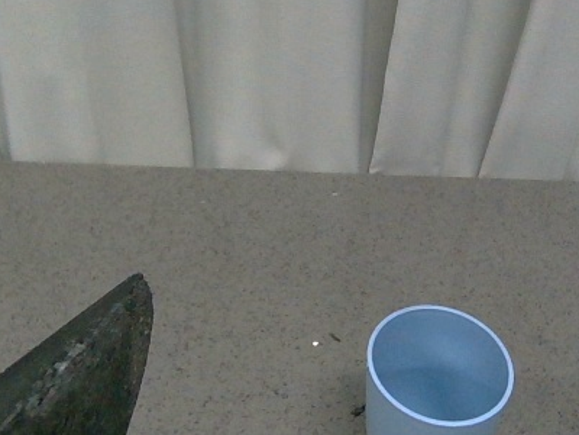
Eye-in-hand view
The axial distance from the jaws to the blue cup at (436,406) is 6.9 in.
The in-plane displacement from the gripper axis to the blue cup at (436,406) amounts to 2.2 in to the right and 9.6 in down.
